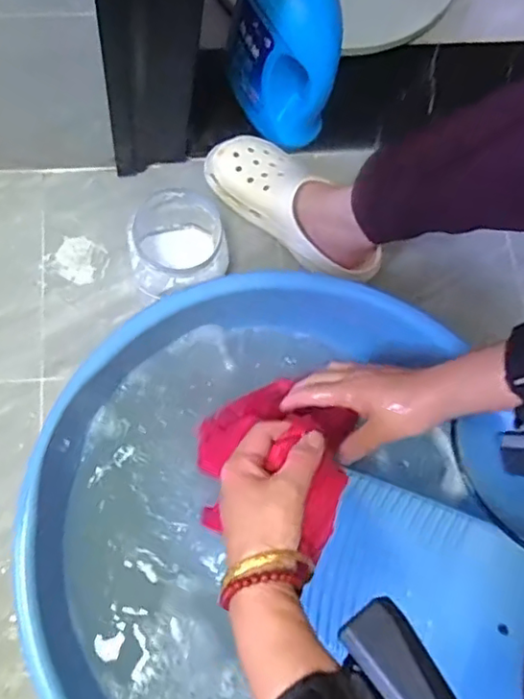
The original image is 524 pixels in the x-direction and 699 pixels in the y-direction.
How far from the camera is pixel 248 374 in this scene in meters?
0.685

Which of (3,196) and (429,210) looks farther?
(3,196)

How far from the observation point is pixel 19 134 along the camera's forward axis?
661 mm

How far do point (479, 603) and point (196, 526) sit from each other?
0.830 feet

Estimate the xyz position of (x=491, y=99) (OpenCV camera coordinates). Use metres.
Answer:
(0.184, -0.205, 0.499)

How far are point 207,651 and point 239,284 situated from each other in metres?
0.339

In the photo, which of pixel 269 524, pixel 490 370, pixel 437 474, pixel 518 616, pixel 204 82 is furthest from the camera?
pixel 204 82

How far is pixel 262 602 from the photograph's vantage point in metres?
0.369

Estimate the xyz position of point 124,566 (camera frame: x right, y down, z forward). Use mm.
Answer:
(-137, 207, 601)

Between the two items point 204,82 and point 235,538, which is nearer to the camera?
point 235,538

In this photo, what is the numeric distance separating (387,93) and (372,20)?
0.332ft

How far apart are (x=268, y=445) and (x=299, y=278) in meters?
0.205

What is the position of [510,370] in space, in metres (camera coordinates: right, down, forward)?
(0.170, 0.011, 0.457)

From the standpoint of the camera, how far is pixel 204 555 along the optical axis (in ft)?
2.000

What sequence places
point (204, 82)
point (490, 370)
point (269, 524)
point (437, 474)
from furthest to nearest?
point (204, 82)
point (437, 474)
point (490, 370)
point (269, 524)

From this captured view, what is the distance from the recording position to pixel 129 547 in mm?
607

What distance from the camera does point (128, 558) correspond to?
60.3cm

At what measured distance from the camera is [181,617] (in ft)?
1.950

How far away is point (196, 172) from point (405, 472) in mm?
448

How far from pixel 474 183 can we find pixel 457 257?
0.289 metres

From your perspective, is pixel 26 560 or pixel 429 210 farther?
pixel 429 210

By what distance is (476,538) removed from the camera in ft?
1.921

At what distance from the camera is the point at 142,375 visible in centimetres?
62.7
